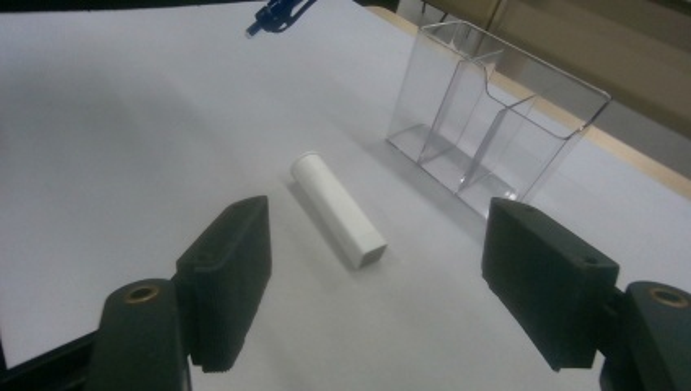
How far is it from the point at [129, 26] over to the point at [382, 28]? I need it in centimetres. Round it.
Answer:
33 centimetres
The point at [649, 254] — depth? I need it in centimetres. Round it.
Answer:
28 centimetres
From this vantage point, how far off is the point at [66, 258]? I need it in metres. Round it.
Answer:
0.19 metres
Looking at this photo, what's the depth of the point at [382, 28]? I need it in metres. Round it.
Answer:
0.52 metres
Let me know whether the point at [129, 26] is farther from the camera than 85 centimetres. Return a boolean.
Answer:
False
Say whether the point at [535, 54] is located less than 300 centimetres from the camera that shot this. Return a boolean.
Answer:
True
